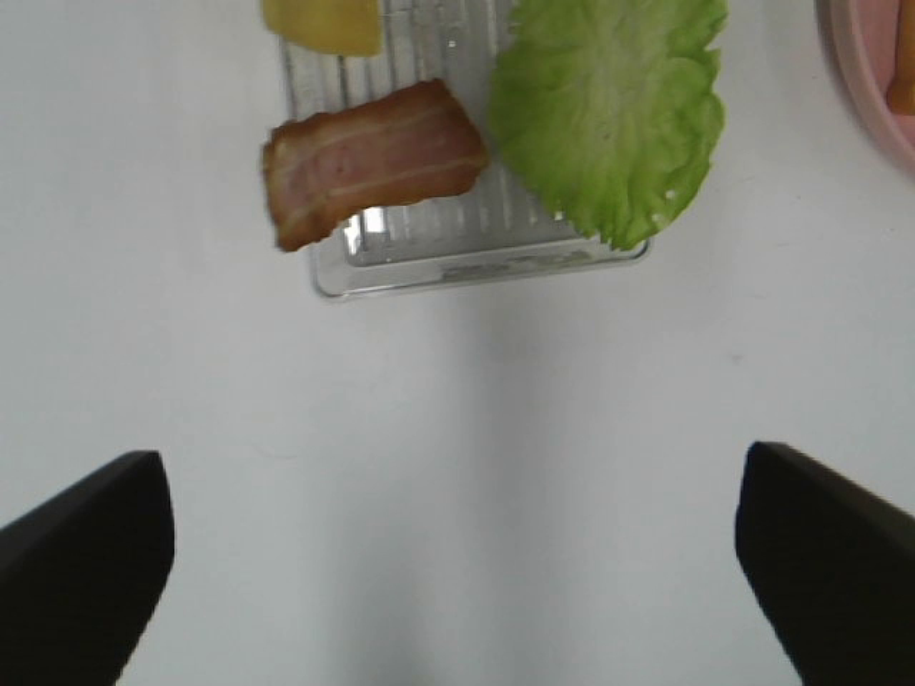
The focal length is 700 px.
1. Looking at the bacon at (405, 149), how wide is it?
roughly 4.2 cm
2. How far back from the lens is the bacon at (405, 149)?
roughly 30.5 cm
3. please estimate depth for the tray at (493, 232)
roughly 31.6 cm
